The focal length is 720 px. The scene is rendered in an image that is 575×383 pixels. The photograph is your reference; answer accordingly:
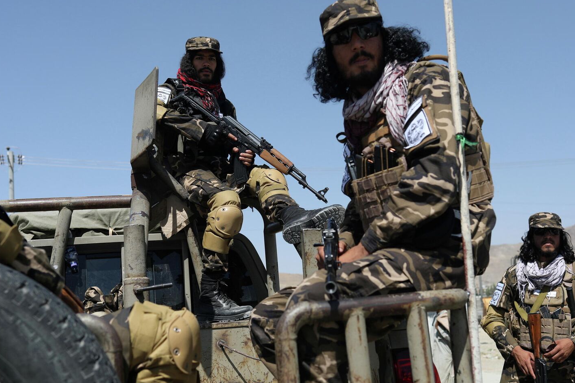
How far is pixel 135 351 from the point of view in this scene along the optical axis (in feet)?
6.76

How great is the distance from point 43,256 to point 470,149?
148cm

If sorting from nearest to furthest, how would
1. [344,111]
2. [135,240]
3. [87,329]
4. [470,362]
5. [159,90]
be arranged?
[87,329], [470,362], [344,111], [135,240], [159,90]

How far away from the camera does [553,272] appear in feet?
18.6

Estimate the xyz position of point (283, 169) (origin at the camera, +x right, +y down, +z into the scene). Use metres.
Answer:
(-0.03, -0.16, 5.25)

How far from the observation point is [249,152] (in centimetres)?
507

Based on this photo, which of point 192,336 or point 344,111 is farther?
point 344,111

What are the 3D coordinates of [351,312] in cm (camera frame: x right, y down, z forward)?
(18, 35, 206)

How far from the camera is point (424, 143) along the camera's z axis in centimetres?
240

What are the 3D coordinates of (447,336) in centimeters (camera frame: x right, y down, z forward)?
(116, 105, 523)

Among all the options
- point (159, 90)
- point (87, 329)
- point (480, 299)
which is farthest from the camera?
point (480, 299)

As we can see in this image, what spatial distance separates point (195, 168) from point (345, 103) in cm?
224

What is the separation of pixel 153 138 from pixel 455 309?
2510 mm

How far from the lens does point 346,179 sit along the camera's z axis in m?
3.06

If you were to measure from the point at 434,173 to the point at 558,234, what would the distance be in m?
3.86

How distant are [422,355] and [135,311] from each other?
2.82 feet

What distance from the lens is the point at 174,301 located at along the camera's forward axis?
498 centimetres

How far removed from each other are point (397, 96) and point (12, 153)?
32.4m

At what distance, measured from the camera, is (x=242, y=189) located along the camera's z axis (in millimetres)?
5001

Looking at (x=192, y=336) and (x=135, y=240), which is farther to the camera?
(x=135, y=240)

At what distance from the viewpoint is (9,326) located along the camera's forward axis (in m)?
1.68

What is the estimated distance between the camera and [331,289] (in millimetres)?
2060

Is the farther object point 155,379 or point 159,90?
point 159,90
